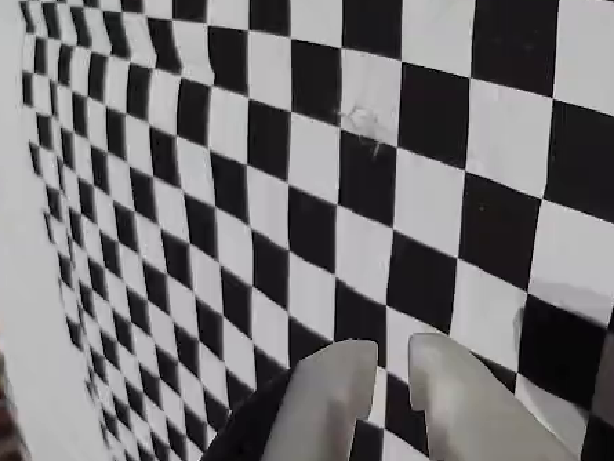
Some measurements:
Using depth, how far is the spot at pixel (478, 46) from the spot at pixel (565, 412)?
7.7 cm

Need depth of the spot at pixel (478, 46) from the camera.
14.2 cm

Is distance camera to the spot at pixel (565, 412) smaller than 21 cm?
Yes

